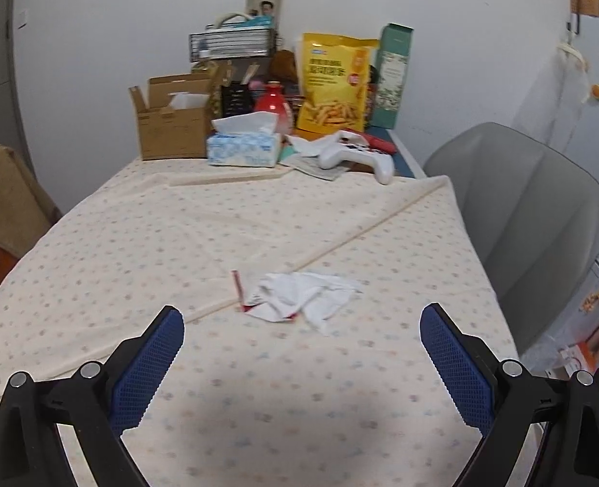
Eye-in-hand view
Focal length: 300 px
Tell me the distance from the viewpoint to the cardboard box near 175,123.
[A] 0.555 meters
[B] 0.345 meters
A

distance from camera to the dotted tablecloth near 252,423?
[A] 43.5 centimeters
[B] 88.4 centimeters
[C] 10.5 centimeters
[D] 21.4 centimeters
D

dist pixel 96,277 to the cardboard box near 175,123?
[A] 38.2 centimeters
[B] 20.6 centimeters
A

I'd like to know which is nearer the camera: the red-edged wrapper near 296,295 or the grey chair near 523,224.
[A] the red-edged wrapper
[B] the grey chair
A

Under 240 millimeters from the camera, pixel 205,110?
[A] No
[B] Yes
A

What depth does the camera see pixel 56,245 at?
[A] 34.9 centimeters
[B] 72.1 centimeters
A

